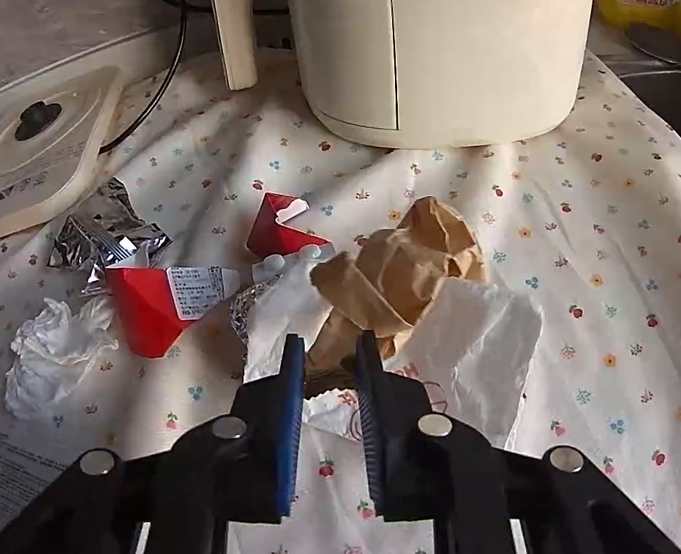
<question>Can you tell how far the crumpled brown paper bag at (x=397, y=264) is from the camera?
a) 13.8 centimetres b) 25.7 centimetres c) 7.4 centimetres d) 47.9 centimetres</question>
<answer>a</answer>
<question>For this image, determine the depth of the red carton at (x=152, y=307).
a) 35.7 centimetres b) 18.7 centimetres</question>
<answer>b</answer>
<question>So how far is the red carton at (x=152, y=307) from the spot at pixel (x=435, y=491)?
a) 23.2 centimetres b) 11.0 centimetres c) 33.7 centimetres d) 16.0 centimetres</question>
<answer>d</answer>
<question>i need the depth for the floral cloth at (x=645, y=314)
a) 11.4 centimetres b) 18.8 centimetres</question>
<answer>b</answer>
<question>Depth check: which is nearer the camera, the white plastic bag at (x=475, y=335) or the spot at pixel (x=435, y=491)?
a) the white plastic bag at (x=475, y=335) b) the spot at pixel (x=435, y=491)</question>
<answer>b</answer>
